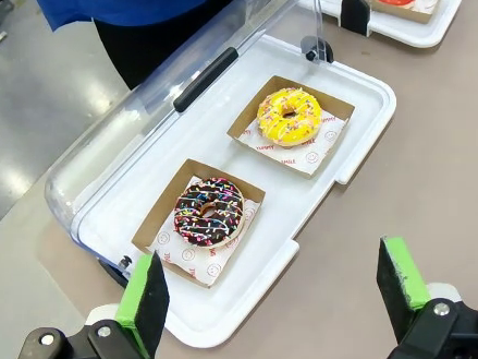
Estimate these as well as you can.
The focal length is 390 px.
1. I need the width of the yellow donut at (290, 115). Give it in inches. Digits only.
3.6
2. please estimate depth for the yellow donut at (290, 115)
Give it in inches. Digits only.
22.7
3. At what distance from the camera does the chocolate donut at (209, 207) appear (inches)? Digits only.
19.6
